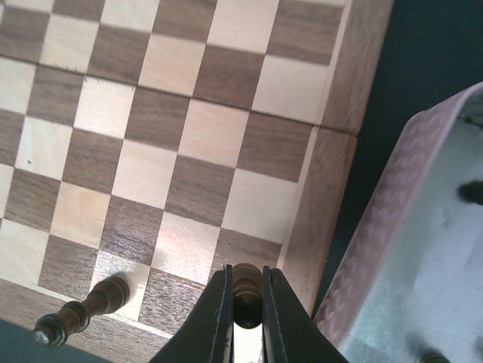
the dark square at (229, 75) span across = 3 cm
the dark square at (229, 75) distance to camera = 14 cm
